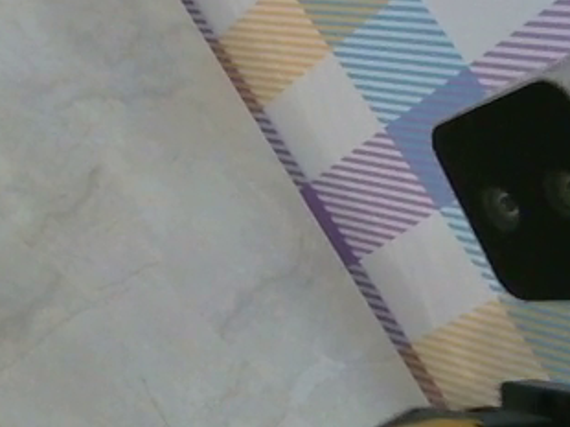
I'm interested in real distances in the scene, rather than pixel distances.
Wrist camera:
A straight line from the spot at <352, 124> to the spot at <138, 23> would be 216 millimeters long.
A straight line from the spot at <344, 61> to the spot at <565, 242> would be 560 millimeters long.
A straight line from the spot at <171, 363> to the spot at <146, 151> would be 163 millimeters long.
The camera sees the spot at <352, 124> at a depth of 682 millimeters.
Between the spot at <344, 61> and the spot at <138, 23>, the more distant from the lens is the spot at <344, 61>.
